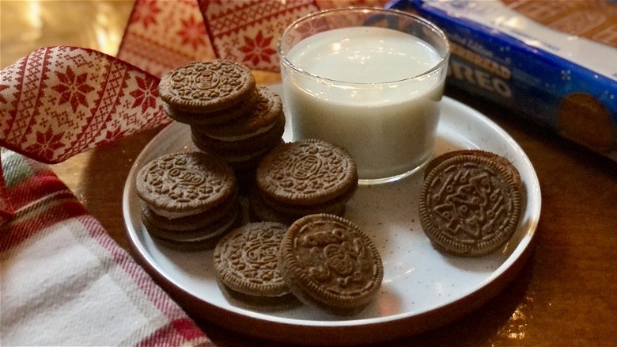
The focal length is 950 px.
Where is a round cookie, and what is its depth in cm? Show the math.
Location: (331, 264)
Opposite edges: (288, 229), (372, 298)
Span in the image = √((372 − 288)² + (298 − 229)²) = 109 px
Physical span ≈ 4.4 cm
Distance = focal length × physical span ÷ span in the image = 950 × 4.4 ÷ 109 = 38.3 cm
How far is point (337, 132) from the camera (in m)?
0.456
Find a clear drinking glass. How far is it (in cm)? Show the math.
Location: (366, 85)
Opposite edges: (301, 19), (431, 155)
Span in the image = √((431 − 301)² + (155 − 19)²) = 188 px
Physical span ≈ 9.2 cm
Distance = focal length × physical span ÷ span in the image = 950 × 9.2 ÷ 188 = 46.5 cm
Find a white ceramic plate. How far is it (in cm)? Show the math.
Location: (395, 238)
Opposite edges: (154, 276), (534, 231)
Span in the image = √((534 − 154)² + (276 − 231)²) = 383 px
Physical span ≈ 16.6 cm
Distance = focal length × physical span ÷ span in the image = 950 × 16.6 ÷ 383 = 41.2 cm
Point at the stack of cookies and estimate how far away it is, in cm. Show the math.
Location: (225, 112)
Opposite edges: (172, 70), (270, 148)
Span in the image = √((270 − 172)² + (148 − 70)²) = 125 px
Physical span ≈ 5.7 cm
Distance = focal length × physical span ÷ span in the image = 950 × 5.7 ÷ 125 = 43.3 cm
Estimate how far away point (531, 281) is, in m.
0.408
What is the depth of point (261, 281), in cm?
38.6
